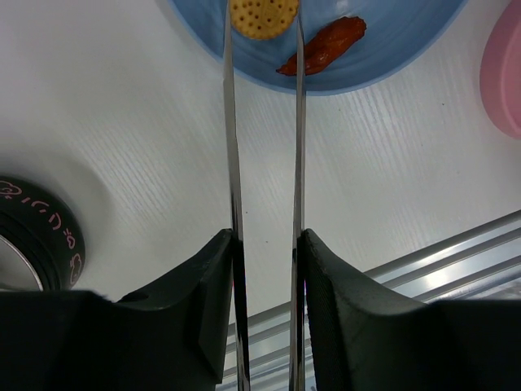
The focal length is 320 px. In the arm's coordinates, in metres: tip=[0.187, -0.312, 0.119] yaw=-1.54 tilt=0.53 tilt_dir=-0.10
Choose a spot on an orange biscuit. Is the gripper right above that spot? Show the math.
Orange biscuit: at (259, 19)
Where the gripper would land: (258, 174)
Offset right in the picture ≈ 0.002 m
Offset up in the picture ≈ 0.104 m
Picture right, in the arm's axes = (cos(yaw), sin(yaw)) = (cos(-1.54), sin(-1.54)) = (0.031, -1.000)
Picture up, in the arm's axes = (-sin(yaw), cos(yaw)) = (1.000, 0.031)
Move = offset right × picture right + offset up × picture up = 0.002 × (0.031, -1.000) + 0.104 × (1.000, 0.031) = (0.104, 0.001) m
New position = tip + move = (0.187, -0.312) + (0.104, 0.001) = (0.291, -0.311) m
Length of the move = √(0.104² + 0.001²) = 0.104 m
Lined up (within 0.02 m)? 0.104 ≥ 0.02, so no
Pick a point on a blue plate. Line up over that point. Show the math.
Blue plate: at (404, 28)
Where the gripper would land: (258, 174)
Offset right in the picture ≈ 0.096 m
Offset up in the picture ≈ 0.100 m
Picture right, in the arm's axes = (cos(yaw), sin(yaw)) = (cos(-1.54), sin(-1.54)) = (0.031, -1.000)
Picture up, in the arm's axes = (-sin(yaw), cos(yaw)) = (1.000, 0.031)
Move = offset right × picture right + offset up × picture up = 0.096 × (0.031, -1.000) + 0.100 × (1.000, 0.031) = (0.103, -0.093) m
New position = tip + move = (0.187, -0.312) + (0.103, -0.093) = (0.290, -0.405) m
Length of the move = √(0.103² + (-0.093)²) = 0.139 m
Lined up already (within 0.02 m)? 0.139 ≥ 0.02, so no
